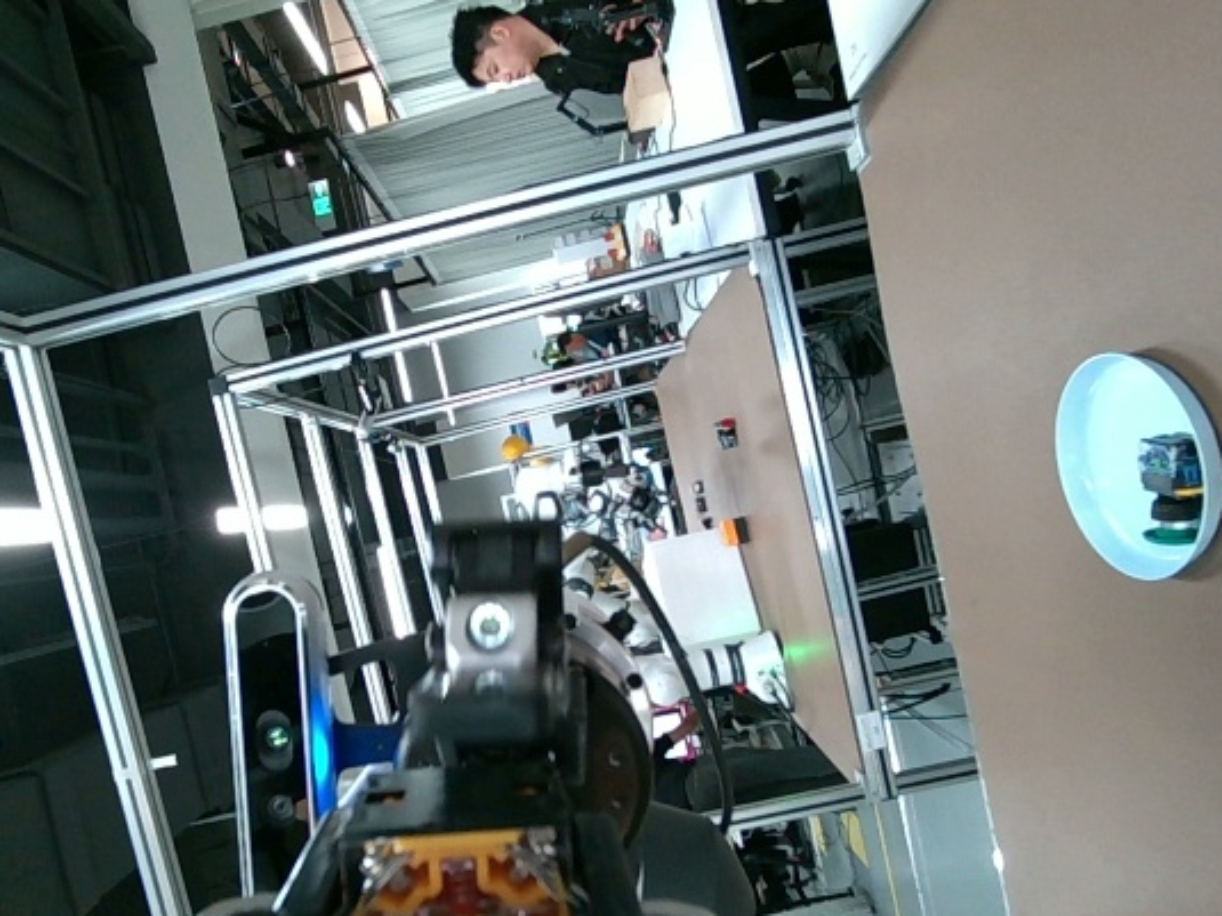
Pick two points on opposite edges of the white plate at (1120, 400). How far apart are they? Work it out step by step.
Physical span ≈ 17.9 cm
Opposite edges: (1104, 356), (1176, 572)
Span in pixels = √((1176 - 1104)² + (572 - 356)²) = 228 px
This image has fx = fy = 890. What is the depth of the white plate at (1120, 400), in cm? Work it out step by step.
Depth = focal length × physical span / span in pixels = 890 × 17.9 / 228 = 69.9 cm
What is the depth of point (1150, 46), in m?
0.603
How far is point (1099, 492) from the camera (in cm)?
75.6
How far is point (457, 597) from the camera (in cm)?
17.6
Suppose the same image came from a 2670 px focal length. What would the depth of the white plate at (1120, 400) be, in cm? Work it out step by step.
Depth = focal length × physical span / span in pixels = 2670 × 17.9 / 228 = 209.6 cm
